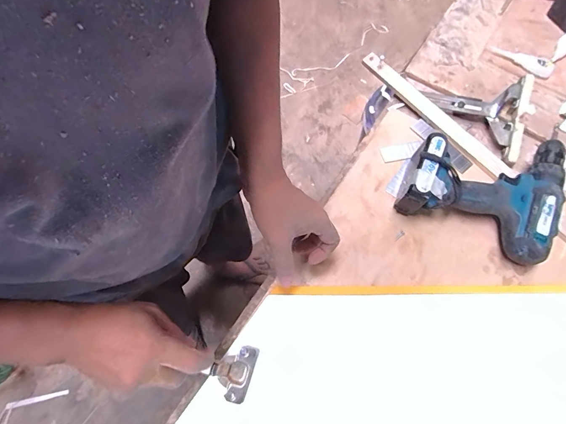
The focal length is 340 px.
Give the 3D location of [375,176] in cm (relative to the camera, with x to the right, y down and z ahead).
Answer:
(14.6, -5.6, 53.5)

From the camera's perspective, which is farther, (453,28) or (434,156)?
(453,28)

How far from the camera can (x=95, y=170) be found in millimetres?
220

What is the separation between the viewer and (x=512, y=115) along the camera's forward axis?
1.861ft

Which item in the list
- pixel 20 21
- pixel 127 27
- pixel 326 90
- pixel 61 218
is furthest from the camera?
pixel 326 90

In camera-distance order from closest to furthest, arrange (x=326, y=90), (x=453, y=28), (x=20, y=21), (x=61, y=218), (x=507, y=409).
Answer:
(x=20, y=21) < (x=61, y=218) < (x=507, y=409) < (x=453, y=28) < (x=326, y=90)

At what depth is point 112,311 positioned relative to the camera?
1.127 feet

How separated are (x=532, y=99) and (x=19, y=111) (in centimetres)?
74.2

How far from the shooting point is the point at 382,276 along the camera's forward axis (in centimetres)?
47.5

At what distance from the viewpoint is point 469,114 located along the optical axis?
1.918 ft

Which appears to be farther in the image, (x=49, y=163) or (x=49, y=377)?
(x=49, y=377)

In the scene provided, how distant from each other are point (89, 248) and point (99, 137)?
85 mm

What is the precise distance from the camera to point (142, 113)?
0.687ft

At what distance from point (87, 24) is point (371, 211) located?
438mm

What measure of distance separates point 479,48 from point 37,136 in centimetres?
73.3

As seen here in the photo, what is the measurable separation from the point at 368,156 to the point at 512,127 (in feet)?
0.78

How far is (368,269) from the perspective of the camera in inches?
18.84

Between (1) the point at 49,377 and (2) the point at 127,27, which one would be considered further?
(1) the point at 49,377

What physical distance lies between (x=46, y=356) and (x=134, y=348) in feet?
0.25

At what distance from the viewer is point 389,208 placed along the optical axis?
519 mm

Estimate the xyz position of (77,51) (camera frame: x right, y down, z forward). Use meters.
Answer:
(-0.097, -0.076, 0.158)

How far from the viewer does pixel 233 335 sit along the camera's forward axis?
0.46m

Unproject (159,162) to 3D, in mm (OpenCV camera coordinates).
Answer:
(-88, -35, 241)
